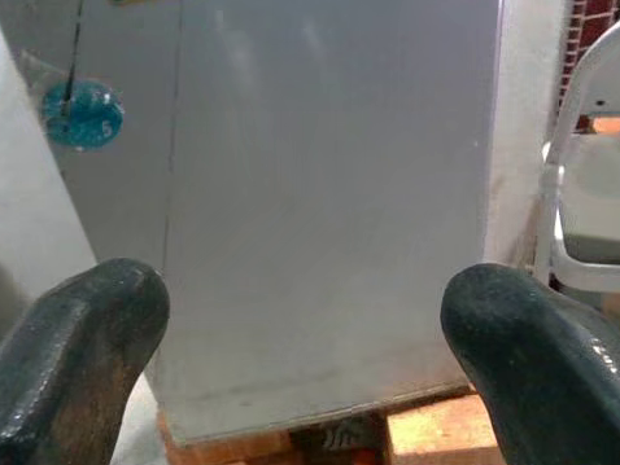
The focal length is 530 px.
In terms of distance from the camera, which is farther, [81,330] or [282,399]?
[282,399]

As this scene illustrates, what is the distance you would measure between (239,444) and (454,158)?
1.984 ft

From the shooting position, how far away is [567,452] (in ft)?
0.23

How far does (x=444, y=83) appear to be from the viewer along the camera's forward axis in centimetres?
54.1

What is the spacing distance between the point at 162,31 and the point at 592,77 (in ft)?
1.49

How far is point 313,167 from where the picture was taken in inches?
21.76

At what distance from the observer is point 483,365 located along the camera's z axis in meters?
0.09

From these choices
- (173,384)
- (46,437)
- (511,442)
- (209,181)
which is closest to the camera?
(46,437)

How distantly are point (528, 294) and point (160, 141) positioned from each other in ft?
1.53

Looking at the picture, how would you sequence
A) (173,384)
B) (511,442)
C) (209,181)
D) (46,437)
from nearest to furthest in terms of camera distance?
1. (46,437)
2. (511,442)
3. (209,181)
4. (173,384)

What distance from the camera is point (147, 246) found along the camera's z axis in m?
0.56

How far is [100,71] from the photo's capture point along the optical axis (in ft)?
1.51

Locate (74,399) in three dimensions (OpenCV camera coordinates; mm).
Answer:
(-29, 21, 62)

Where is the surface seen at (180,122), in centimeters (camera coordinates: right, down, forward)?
(-12.2, -10.4, 49.7)

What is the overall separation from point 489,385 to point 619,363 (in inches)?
0.97

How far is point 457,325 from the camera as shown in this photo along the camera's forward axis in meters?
0.10

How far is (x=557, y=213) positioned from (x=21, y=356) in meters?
0.81

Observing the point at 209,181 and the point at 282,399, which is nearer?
the point at 209,181

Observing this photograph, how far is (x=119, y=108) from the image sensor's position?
480 mm

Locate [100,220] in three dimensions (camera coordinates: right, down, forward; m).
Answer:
(-0.218, -0.012, 0.537)

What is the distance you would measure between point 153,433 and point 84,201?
70.5 centimetres

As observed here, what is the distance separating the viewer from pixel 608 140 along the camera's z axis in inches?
37.03

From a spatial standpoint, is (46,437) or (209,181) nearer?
(46,437)
